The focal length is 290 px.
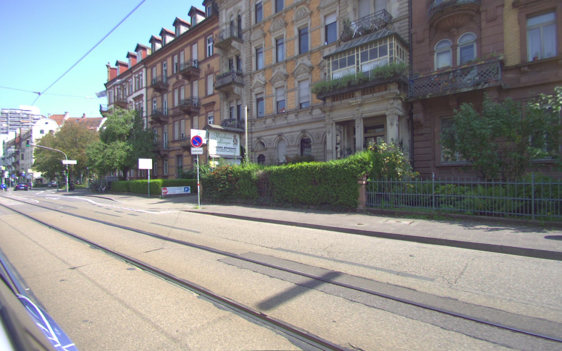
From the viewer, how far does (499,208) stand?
331 inches

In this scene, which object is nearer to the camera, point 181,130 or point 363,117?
point 363,117

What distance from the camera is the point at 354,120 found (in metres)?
17.4

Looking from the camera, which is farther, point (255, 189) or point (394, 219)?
point (255, 189)

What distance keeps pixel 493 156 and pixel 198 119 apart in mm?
24834

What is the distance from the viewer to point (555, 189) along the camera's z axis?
26.6 ft

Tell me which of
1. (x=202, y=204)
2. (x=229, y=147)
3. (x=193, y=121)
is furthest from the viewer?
(x=193, y=121)

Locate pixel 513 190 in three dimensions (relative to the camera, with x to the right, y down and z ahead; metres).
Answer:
(8.29, 0.56, 10.23)

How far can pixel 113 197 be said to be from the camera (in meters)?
28.0

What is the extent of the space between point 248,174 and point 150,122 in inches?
1019

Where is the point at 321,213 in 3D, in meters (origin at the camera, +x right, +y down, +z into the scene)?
(1.79, 1.51, 11.61)

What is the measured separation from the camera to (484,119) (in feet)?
29.7

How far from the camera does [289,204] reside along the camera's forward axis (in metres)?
13.2

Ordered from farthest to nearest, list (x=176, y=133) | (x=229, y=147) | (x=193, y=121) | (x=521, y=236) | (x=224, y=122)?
1. (x=176, y=133)
2. (x=193, y=121)
3. (x=224, y=122)
4. (x=229, y=147)
5. (x=521, y=236)

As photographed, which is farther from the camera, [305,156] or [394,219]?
[305,156]

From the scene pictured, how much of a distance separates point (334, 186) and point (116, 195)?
26259mm

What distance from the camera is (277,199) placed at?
1376 cm

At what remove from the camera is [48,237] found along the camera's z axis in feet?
26.8

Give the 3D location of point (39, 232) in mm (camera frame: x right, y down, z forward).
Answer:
(-7465, 1769, 9178)

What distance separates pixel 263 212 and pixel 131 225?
5.08 meters

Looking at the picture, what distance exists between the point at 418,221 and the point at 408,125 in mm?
7952

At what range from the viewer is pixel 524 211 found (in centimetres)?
879

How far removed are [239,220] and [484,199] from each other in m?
8.19
